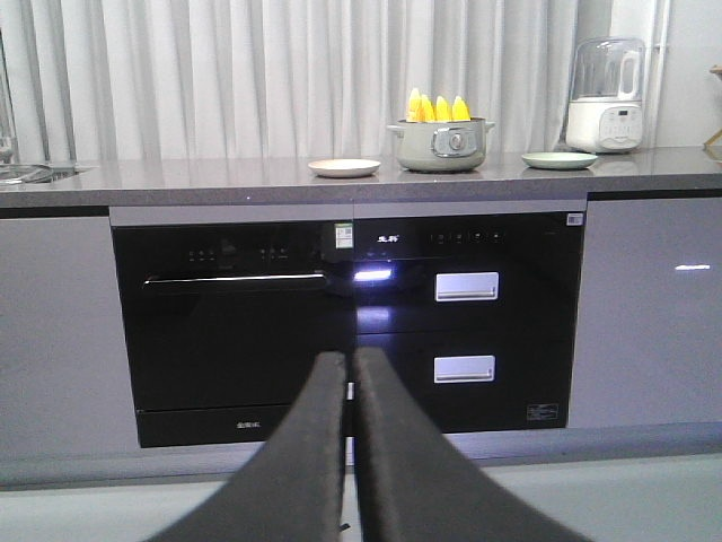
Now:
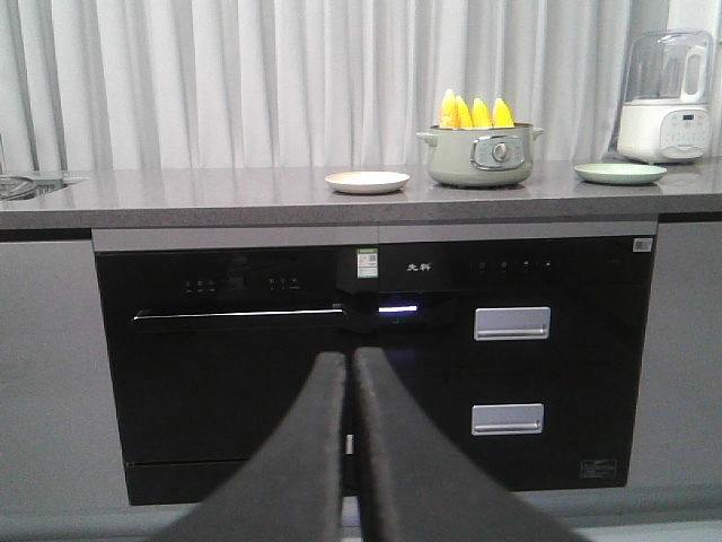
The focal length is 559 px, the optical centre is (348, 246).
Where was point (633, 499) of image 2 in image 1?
[573, 439]
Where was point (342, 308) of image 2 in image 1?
[323, 274]
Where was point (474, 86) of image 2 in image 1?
[440, 85]
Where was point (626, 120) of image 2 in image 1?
[572, 115]
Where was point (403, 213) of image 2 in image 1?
[374, 193]
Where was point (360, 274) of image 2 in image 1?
[338, 245]
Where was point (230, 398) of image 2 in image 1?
[228, 352]
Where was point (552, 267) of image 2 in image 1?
[499, 238]
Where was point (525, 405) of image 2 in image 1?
[479, 357]
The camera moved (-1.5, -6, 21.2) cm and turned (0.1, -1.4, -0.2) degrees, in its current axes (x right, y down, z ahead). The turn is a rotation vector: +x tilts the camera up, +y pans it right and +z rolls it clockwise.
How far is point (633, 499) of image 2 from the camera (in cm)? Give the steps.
Match in image 1: (573, 439)
Lens distortion: small
Corrected for the turn = (573, 439) rotated by (-0.1, 1.4, 0.2) degrees = (588, 443)
Shift in y = 443 - 499 = -56 px
Pixels from centre = 443 - 246 = 197 px
Depth = (focal length * move down - pixels from centre * move ahead) / shift = (559 * (-6) - 197 * 21.2) / (-56) = (-3354 - 4176.4) / (-56) = -7530.4 / (-56) = 134.5 cm
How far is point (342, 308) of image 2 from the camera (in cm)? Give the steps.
Match in image 1: (323, 274)
Lens distortion: small
Corrected for the turn = (323, 274) rotated by (-0.1, 1.4, 0.2) degrees = (337, 275)
Shift in y = 275 - 308 = -33 px
Pixels from centre = 275 - 246 = 29 px
Depth = (focal length * move down - pixels from centre * move ahead) / shift = (559 * (-6) - 29 * 21.2) / (-33) = (-3354 - 614.8) / (-33) = -3968.8 / (-33) = 120.3 cm
